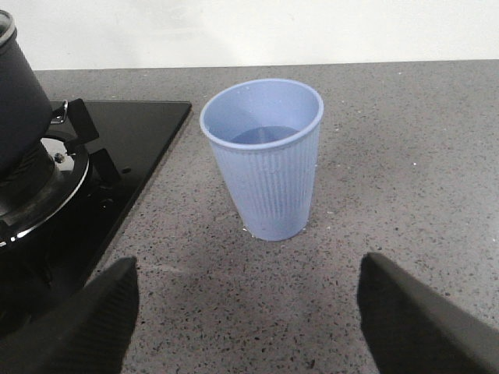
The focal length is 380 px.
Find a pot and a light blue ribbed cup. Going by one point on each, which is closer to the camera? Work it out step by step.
Pot: pixel (25, 104), depth ~ 32.1 cm
Light blue ribbed cup: pixel (260, 125), depth ~ 28.0 cm
Depths: 28.0 < 32.1
Answer: light blue ribbed cup
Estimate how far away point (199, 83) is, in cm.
51.2
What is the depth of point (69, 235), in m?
0.33
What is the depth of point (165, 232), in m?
0.33
